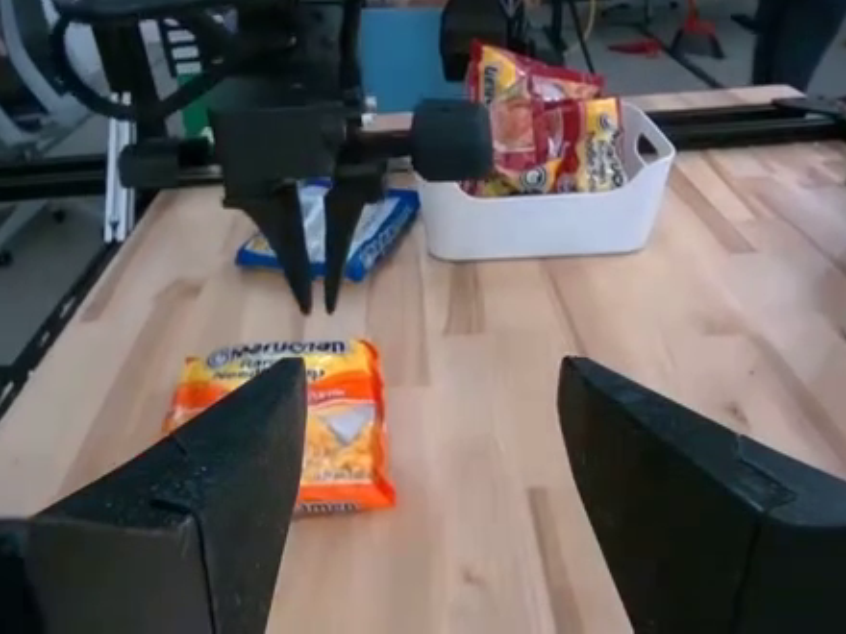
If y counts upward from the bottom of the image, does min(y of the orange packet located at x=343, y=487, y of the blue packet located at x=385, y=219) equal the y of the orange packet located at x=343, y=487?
Yes.

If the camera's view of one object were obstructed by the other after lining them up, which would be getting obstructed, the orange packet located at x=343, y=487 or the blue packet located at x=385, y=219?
The blue packet.

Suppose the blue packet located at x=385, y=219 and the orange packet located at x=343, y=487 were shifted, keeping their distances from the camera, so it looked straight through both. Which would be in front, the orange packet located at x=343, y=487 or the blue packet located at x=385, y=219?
The orange packet.

